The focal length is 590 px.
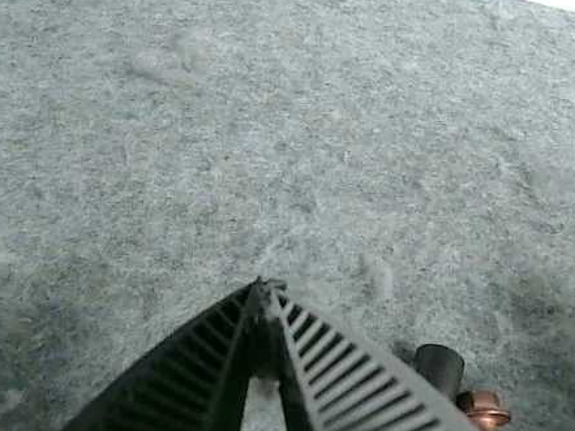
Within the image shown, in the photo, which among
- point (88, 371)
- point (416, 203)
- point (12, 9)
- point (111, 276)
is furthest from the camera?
point (12, 9)

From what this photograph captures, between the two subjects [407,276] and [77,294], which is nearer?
[77,294]

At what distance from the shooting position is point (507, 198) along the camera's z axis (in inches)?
10.96

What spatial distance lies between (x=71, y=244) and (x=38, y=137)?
58 mm

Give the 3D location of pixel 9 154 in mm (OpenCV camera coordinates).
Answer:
(-112, -25, 240)

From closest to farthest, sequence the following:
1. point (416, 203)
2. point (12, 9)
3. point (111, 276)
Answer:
point (111, 276), point (416, 203), point (12, 9)

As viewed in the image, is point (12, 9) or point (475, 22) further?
point (475, 22)

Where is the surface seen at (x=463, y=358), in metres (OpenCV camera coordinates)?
(0.065, 0.053, 0.217)

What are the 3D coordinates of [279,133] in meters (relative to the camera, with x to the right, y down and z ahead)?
(-0.004, -0.039, 0.278)

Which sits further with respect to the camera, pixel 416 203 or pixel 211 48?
pixel 211 48

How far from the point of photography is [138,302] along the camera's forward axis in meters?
0.208

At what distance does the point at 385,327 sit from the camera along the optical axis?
0.220 m

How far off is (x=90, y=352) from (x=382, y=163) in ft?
0.507

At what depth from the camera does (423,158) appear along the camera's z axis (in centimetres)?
28.6

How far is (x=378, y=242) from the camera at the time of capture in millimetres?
245

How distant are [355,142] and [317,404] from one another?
20.3 centimetres

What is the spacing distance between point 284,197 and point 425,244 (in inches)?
2.50

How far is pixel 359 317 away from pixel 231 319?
0.105m

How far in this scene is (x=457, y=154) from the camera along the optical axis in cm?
29.2

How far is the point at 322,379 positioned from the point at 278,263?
131mm

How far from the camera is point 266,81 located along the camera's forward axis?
30.2 centimetres

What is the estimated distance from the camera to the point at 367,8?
1.207 feet

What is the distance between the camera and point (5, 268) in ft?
0.680
